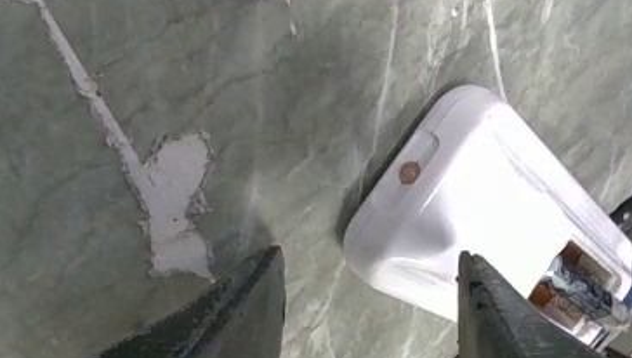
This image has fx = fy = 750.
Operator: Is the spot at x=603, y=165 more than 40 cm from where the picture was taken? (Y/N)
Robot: N
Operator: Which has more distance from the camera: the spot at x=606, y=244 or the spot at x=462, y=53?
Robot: My answer is the spot at x=606, y=244.
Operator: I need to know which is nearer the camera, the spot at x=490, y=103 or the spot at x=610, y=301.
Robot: Looks like the spot at x=490, y=103.
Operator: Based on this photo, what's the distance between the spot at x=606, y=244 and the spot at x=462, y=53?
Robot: Looks like 8.8 cm.
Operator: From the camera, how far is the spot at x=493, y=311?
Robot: That's 10.5 cm.
